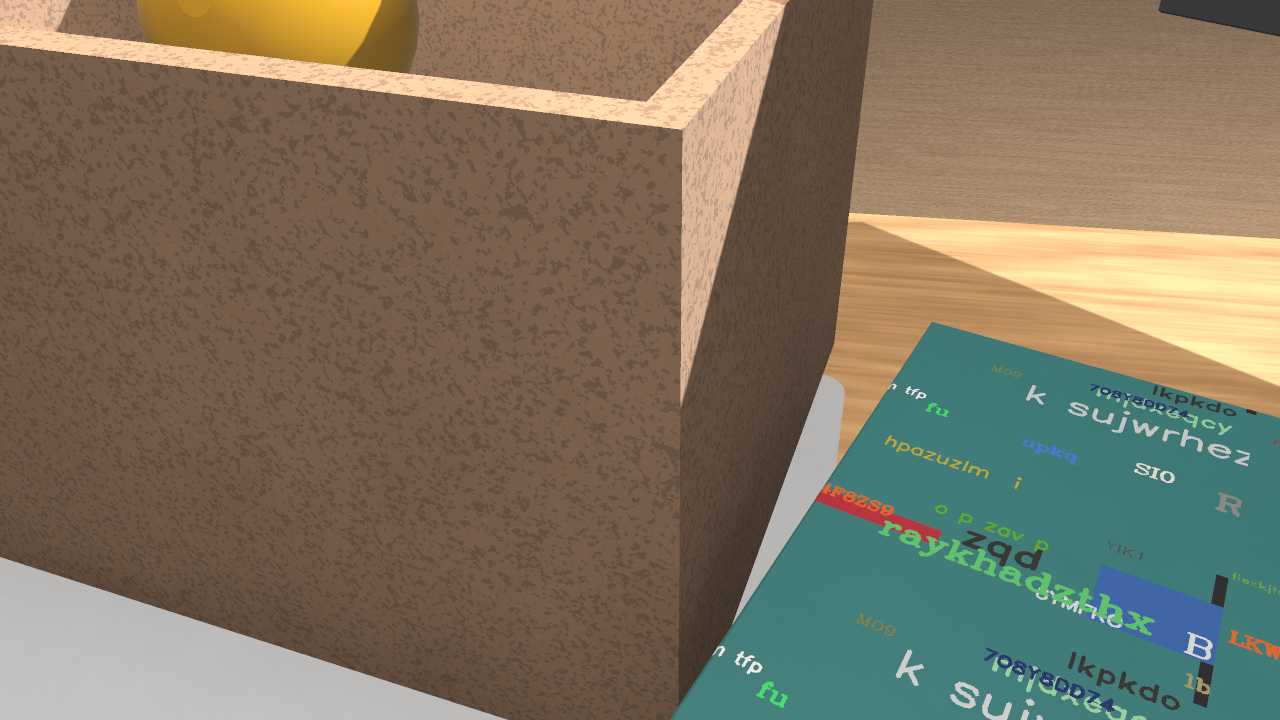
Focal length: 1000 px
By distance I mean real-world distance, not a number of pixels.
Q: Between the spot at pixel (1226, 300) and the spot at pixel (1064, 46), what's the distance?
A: about 2573 mm
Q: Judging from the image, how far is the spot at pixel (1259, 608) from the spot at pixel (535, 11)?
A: about 285 mm
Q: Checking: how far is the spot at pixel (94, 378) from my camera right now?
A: about 243 mm
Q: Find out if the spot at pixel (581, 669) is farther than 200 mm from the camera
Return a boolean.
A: true
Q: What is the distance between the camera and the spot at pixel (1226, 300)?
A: about 424 mm
